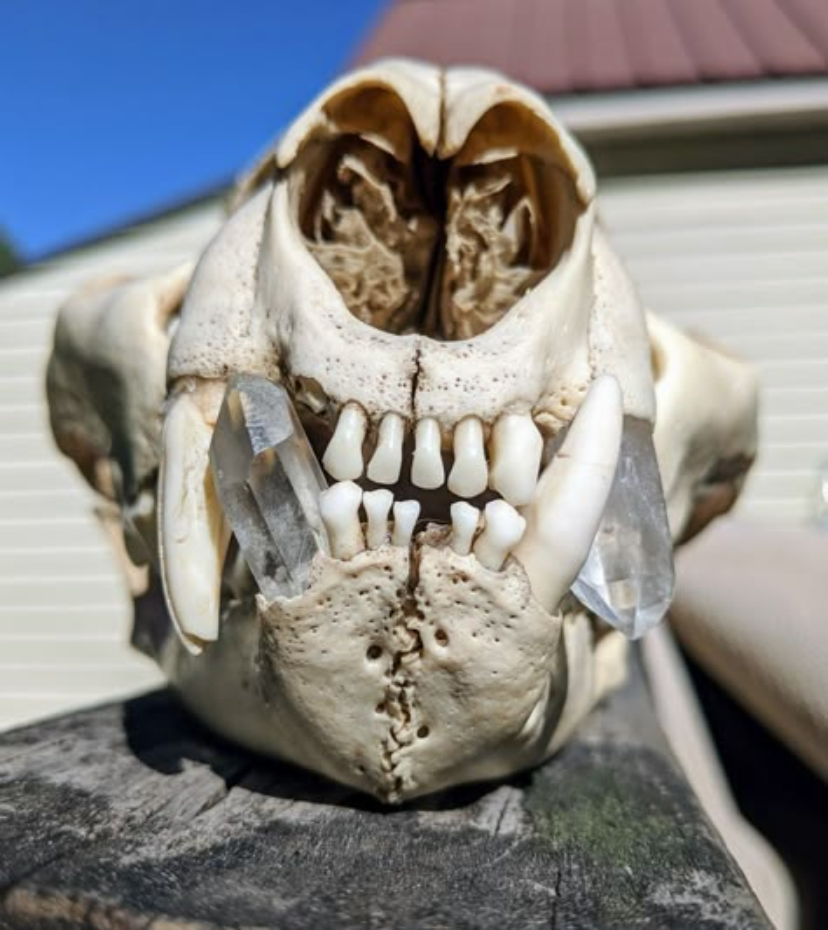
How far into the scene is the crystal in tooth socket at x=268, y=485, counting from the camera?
Maybe 18.1 centimetres.
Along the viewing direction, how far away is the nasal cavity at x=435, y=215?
It's about 21.0 centimetres away.
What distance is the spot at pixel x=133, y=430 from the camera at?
It's about 22.1 centimetres away.
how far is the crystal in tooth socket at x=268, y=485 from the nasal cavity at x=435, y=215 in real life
They're about 5.5 centimetres apart.
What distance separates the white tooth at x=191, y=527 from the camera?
Maybe 18.6 centimetres.
